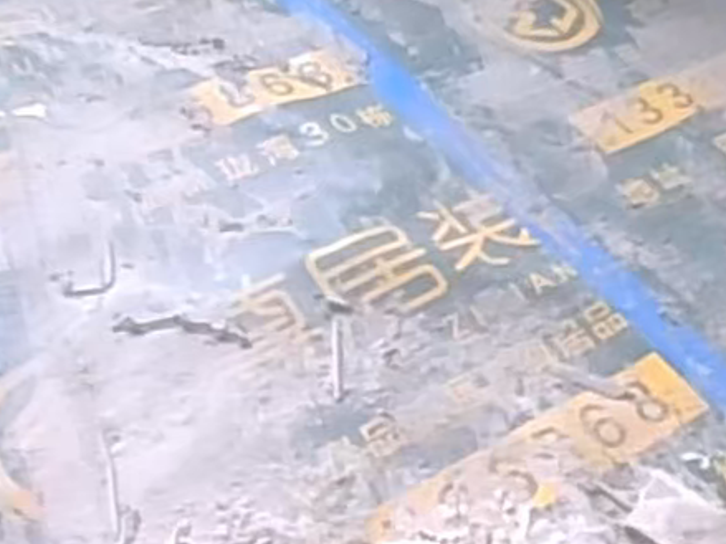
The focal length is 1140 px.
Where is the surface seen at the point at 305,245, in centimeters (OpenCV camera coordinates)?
(-5.2, -2.4, 101.1)

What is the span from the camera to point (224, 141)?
1.101 m

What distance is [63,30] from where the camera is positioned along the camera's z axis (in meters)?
1.181

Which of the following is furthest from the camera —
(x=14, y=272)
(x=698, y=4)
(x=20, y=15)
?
(x=698, y=4)

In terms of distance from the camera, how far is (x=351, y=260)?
998mm

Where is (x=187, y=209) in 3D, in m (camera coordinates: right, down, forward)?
(-0.160, -0.057, 1.031)

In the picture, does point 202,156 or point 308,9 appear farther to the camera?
point 308,9

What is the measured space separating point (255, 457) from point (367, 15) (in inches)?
23.56

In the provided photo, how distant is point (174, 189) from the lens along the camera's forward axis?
41.16 inches

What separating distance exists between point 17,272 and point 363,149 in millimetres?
352

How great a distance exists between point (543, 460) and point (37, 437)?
38.6 cm

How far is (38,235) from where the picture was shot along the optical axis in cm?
99.2

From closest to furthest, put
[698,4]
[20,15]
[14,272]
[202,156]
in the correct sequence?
1. [14,272]
2. [202,156]
3. [20,15]
4. [698,4]

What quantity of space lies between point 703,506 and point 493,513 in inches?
6.18

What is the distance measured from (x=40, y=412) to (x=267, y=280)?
0.723 ft

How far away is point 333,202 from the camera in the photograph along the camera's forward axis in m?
1.057

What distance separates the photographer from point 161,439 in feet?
2.844

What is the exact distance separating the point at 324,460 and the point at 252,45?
521 millimetres

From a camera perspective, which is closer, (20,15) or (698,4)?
(20,15)

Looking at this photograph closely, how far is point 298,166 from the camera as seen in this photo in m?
1.089

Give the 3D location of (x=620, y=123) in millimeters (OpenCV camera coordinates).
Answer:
(267, -155, 1185)

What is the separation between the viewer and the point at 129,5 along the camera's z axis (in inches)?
48.30
